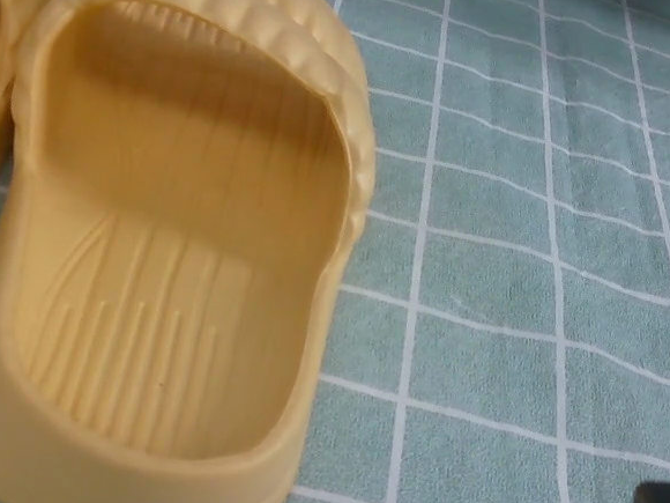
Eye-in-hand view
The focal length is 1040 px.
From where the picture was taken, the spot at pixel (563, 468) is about 27.1 cm away.
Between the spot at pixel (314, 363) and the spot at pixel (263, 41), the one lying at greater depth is the spot at pixel (263, 41).
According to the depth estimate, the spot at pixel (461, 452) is 26.5 cm from the camera.
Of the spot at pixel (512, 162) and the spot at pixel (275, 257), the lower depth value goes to the spot at pixel (275, 257).
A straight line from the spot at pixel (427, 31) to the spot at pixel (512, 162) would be 8.3 cm long.
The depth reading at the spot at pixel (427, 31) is 42.9 cm.
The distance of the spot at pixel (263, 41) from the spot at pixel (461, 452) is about 11.9 cm.
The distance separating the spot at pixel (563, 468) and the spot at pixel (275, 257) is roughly 9.6 cm.
